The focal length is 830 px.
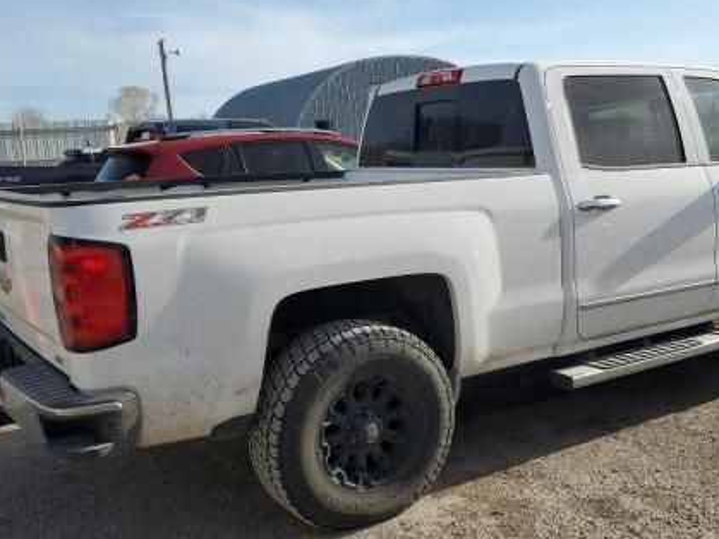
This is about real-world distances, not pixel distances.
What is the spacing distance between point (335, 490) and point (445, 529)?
0.51 metres

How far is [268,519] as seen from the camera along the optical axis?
365 cm

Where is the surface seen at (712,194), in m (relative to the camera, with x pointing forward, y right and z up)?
(4.42, 1.93, 0.41)

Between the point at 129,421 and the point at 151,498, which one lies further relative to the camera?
the point at 151,498

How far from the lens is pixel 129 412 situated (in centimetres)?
298

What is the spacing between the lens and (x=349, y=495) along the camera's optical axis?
3384 mm

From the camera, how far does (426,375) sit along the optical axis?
3.46 metres

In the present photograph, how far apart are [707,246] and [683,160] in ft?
1.59

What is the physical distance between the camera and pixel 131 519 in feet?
12.3

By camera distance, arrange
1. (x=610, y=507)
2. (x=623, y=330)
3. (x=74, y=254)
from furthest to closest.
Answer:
(x=623, y=330) → (x=610, y=507) → (x=74, y=254)

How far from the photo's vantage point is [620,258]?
13.2 feet

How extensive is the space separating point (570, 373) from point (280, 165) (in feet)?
17.3

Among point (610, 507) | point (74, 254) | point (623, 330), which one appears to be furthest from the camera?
point (623, 330)

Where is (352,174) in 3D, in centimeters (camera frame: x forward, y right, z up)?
(533, -4, 60)

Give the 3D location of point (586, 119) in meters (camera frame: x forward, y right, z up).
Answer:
(4.15, 1.14, 0.76)

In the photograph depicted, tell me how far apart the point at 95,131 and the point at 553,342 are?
105 ft

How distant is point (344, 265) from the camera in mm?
3285

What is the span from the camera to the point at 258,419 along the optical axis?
129 inches

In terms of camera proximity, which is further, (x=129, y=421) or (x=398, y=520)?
(x=398, y=520)

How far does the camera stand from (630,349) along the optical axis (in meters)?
4.39

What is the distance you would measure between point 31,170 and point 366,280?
28.2 ft

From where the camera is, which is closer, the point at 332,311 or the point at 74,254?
the point at 74,254

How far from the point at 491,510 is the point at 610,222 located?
1505 millimetres
